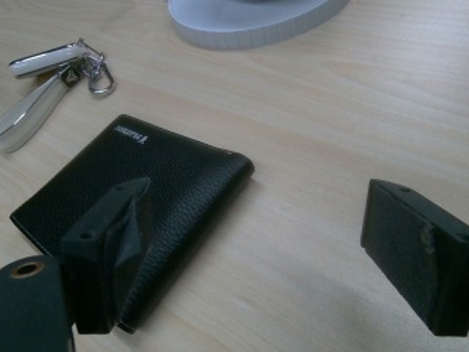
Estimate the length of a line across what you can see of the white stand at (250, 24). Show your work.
Actual size ~ 12.1 cm
Edges: (175, 24), (320, 24)
Size in pixels = 320 - 175 = 145 px
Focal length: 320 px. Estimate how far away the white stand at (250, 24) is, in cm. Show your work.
Distance = focal length * actual size / size in pixels = 320 * 12.1 / 145 = 26.7 cm
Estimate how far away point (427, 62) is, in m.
0.197
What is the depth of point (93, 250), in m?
0.064
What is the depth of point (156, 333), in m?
0.145
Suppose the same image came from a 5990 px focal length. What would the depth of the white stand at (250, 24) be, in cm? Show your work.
Distance = focal length * actual size / size in pixels = 5990 * 12.1 / 145 = 499.9 cm
